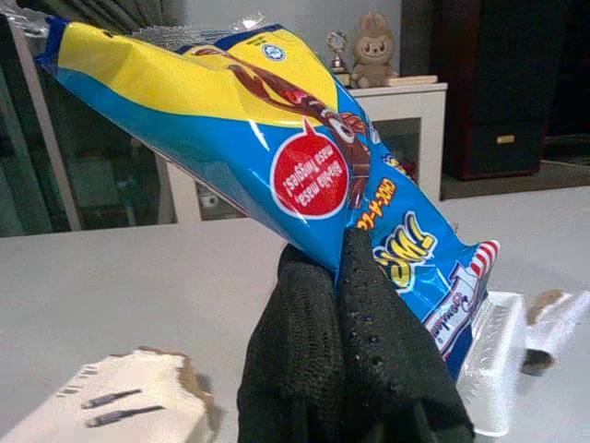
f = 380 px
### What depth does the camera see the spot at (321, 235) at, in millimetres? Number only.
83

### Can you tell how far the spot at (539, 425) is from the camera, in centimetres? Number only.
21.4

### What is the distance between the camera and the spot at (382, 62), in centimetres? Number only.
122.8

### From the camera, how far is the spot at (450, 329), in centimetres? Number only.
11.0

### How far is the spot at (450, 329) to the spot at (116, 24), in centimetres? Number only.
132.4

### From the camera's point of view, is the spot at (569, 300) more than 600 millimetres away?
No.

